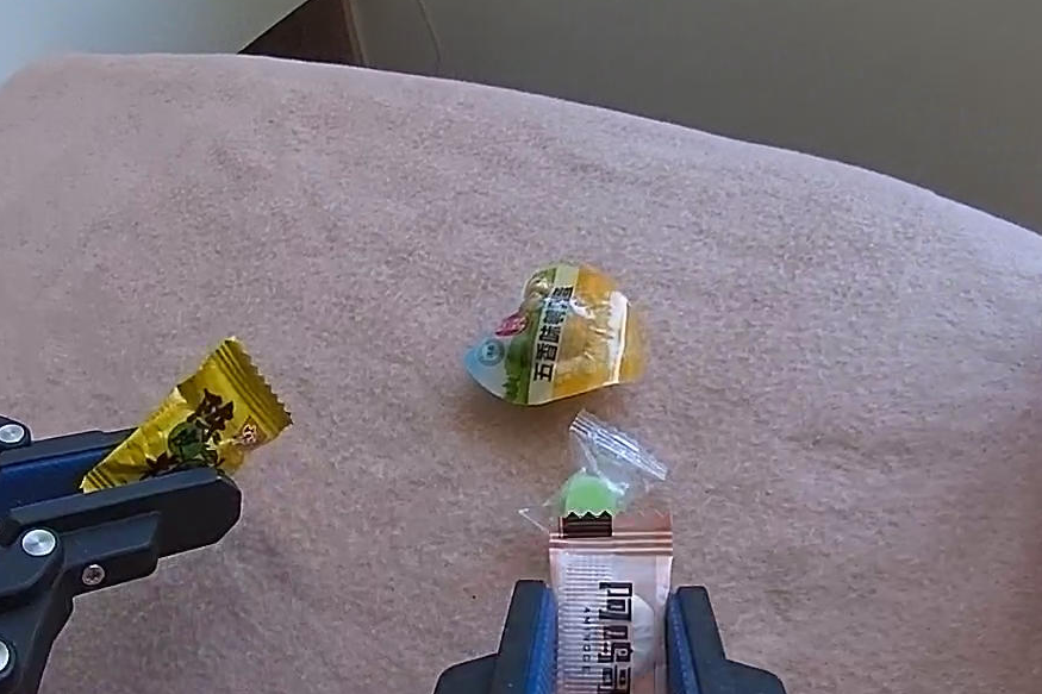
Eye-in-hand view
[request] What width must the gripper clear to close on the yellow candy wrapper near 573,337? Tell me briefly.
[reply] 4.0 cm, roughly.
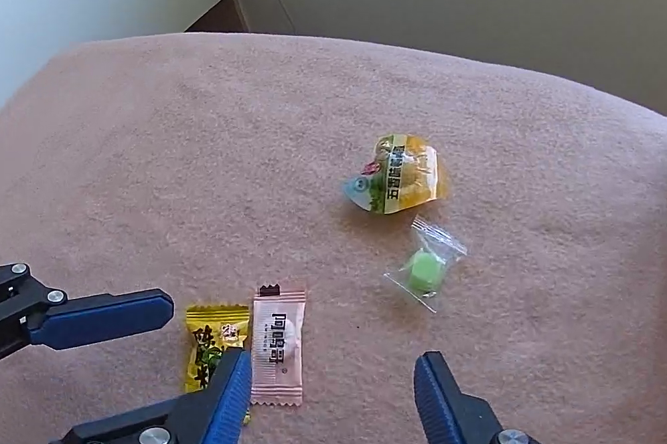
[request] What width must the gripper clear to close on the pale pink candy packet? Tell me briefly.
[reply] 1.9 cm, roughly.
